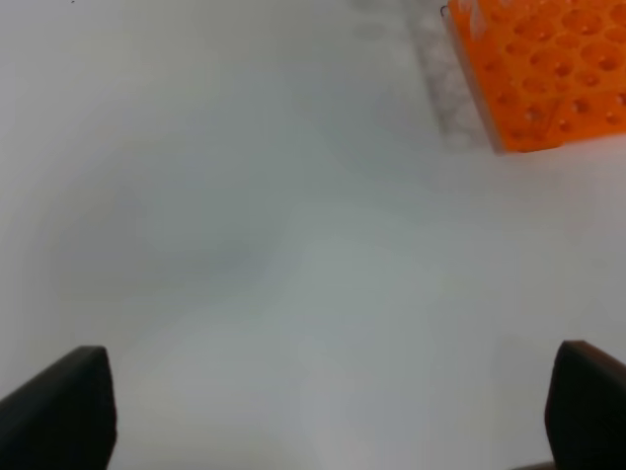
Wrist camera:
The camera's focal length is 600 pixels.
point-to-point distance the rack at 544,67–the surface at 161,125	26.7 centimetres
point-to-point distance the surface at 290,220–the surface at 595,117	21.8 centimetres
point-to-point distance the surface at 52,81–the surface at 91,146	7.5 centimetres
